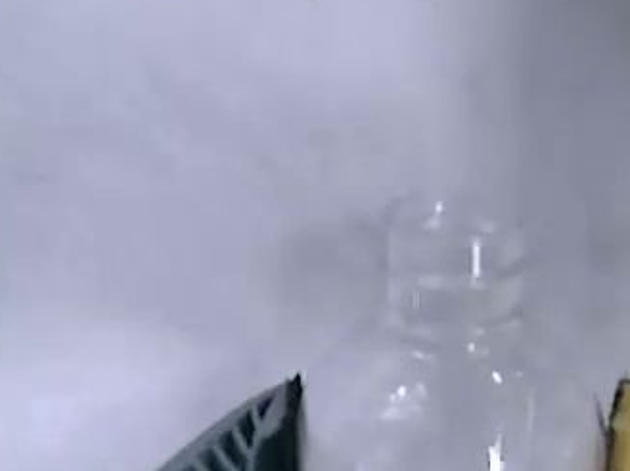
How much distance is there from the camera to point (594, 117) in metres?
0.125

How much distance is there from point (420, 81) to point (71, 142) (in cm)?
5.2

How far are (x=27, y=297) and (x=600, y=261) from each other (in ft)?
0.291

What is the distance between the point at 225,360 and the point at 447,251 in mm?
41

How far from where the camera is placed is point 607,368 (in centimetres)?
13.3

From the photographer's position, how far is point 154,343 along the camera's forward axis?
0.459ft

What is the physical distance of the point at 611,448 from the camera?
118mm

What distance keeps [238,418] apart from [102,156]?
0.044 metres

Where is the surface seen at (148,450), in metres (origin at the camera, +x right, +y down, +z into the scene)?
(-0.027, 0.036, 0.145)

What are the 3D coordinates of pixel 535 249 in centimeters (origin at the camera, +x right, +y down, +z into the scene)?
(3.3, 0.2, 12.9)

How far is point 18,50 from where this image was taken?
0.422 feet

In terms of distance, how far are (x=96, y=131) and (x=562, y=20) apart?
6.9 cm

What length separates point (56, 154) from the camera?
132 millimetres

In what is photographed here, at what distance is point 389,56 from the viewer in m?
0.125

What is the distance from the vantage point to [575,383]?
0.128m

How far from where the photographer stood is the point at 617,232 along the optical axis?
129 millimetres

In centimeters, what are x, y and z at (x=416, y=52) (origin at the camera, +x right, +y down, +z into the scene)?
(1.5, -2.6, 12.4)
